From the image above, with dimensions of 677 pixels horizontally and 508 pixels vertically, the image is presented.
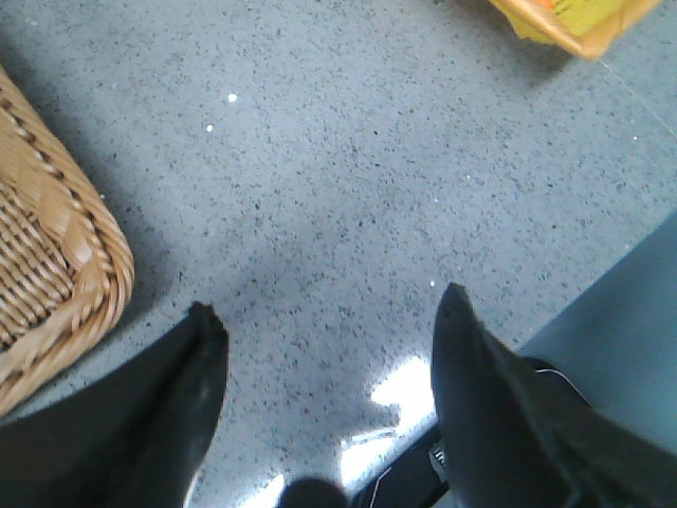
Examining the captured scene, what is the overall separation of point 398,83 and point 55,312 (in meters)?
0.236

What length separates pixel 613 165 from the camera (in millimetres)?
321

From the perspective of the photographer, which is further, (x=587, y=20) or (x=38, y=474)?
(x=587, y=20)

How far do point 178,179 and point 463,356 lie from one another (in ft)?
0.802

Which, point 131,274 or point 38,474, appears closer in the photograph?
point 38,474

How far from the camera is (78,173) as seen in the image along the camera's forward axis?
239mm

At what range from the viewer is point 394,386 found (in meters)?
0.284

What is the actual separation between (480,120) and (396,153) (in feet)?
0.191

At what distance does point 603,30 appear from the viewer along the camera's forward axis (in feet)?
0.861

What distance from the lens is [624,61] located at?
339 mm

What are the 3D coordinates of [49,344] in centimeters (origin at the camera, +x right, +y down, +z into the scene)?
(-12.1, 4.7, 21.8)

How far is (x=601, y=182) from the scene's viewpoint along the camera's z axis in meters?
0.318

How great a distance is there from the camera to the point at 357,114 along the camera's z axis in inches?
12.74

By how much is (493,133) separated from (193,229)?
0.191 m

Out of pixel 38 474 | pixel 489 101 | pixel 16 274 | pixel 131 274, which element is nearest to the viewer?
pixel 38 474

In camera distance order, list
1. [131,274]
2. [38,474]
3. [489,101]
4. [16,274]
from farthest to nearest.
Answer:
[489,101]
[16,274]
[131,274]
[38,474]

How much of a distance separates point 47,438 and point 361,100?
286 millimetres

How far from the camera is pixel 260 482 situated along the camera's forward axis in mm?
270

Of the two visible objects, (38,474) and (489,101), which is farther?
(489,101)

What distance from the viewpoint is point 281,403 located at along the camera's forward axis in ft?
0.919

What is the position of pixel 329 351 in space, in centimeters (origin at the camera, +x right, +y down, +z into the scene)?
(-0.6, 6.7, 28.8)

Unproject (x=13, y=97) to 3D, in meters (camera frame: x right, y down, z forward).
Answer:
(-0.153, -0.062, 0.246)

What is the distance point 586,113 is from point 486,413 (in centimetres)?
29.0
